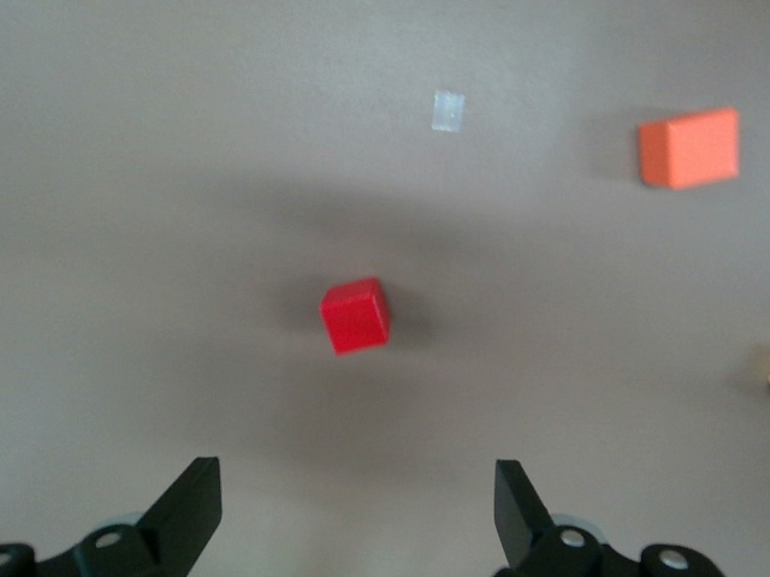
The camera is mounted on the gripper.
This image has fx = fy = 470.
Query: How far and in which direction is the small pale scrap from the gripper's fingertips? Give it as x, y, z in cm using camera axes x right, y down, z forward.
Result: (6.0, -22.2, 22.4)
